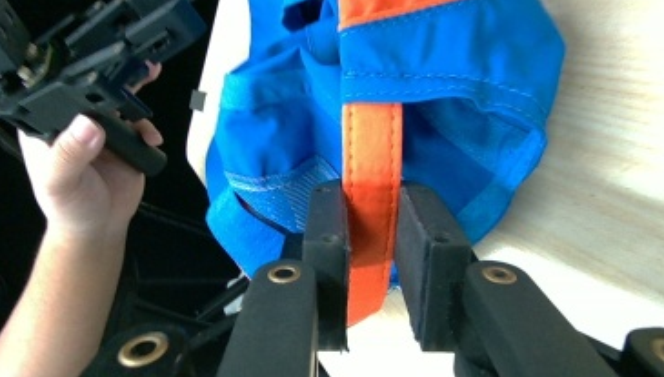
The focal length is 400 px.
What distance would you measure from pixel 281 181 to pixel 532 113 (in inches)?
3.79

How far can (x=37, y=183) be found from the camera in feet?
0.826

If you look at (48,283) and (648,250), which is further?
(48,283)

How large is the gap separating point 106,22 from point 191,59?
83.0 cm

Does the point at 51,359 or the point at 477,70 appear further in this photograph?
the point at 51,359

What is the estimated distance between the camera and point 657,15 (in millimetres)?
95

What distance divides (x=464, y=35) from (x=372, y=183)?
0.040 m

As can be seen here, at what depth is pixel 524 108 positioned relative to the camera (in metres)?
0.088

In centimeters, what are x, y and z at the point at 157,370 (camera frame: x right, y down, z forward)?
(-2.4, 2.4, 5.3)

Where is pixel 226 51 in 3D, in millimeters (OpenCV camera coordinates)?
(-97, -126, 363)

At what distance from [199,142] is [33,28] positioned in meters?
0.752

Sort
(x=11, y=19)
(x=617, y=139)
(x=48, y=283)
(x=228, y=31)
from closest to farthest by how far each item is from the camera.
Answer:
(x=617, y=139), (x=11, y=19), (x=48, y=283), (x=228, y=31)

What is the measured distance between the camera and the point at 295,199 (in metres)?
0.160

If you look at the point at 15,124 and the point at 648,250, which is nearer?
the point at 648,250

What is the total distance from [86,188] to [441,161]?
0.824ft

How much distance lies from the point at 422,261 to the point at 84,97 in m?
0.223

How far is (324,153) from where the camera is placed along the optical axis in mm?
156

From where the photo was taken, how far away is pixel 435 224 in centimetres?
8.1

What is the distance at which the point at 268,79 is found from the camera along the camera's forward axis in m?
0.153

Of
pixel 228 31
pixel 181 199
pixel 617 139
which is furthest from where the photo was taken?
pixel 181 199

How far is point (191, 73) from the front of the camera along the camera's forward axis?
1.049 meters

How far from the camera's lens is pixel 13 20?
0.227 m

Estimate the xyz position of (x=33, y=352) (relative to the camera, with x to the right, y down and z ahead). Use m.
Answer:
(-0.242, 0.133, 0.320)
